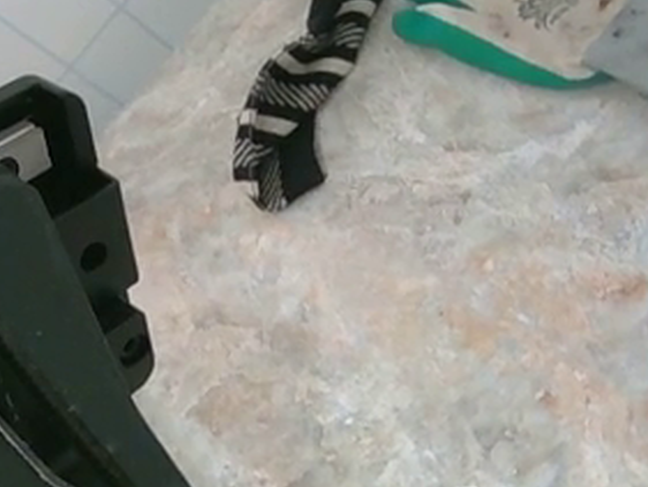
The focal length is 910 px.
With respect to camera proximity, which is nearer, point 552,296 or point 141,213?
point 552,296

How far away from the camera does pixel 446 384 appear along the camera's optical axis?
0.451 metres

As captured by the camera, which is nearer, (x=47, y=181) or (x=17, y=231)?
(x=17, y=231)

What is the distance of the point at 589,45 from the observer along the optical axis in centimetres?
46.8

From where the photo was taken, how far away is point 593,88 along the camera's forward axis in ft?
1.557

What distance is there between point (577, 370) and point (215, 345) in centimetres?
22.0

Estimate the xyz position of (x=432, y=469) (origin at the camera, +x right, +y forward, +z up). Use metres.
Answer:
(0.051, 0.437, -0.108)

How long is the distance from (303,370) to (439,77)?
0.186 m

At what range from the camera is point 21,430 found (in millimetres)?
130

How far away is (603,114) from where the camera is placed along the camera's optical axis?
46.6cm

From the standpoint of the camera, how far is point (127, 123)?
69.1 cm

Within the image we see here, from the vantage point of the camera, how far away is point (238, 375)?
52.7 centimetres

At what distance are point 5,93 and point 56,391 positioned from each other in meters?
0.070

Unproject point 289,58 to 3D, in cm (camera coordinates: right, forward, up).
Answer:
(-2.3, 56.5, 11.4)

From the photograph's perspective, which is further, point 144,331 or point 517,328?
point 517,328

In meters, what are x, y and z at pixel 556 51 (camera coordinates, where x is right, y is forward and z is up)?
(0.117, 0.479, 0.097)

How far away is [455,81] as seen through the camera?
0.527 meters

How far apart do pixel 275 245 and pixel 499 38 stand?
0.174m

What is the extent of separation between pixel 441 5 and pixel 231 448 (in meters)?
0.279

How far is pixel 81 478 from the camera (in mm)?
125

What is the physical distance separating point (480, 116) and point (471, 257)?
84mm

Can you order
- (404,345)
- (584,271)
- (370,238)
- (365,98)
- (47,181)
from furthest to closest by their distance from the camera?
(365,98)
(370,238)
(404,345)
(584,271)
(47,181)

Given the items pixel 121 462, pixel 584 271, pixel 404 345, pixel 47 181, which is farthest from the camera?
pixel 404 345
